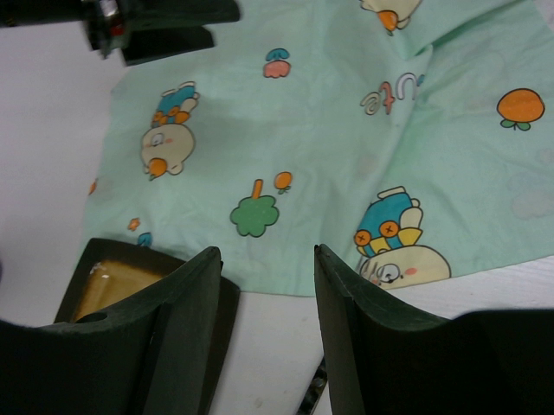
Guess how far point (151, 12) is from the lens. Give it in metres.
~0.210 m
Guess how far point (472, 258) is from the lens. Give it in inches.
~10.8 in
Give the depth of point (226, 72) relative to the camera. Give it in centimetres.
~40.4 cm
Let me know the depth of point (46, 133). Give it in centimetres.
~47.6 cm
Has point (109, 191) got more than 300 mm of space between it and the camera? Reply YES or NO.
YES
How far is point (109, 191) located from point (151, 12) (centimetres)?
~25.6 cm
